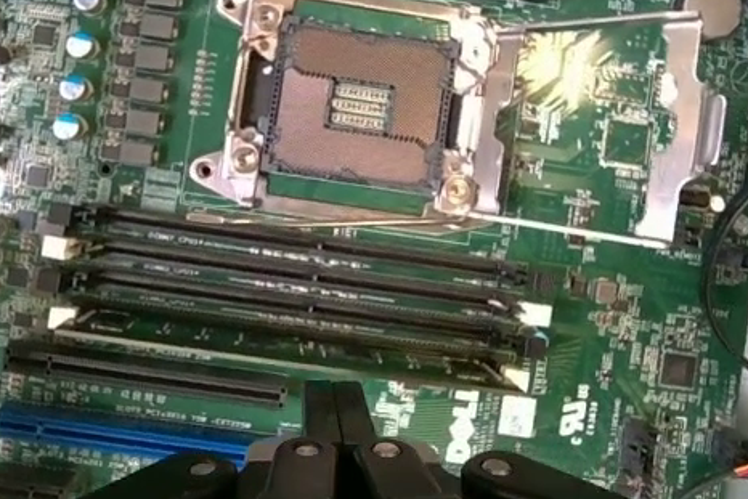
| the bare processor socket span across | 5.7 cm |
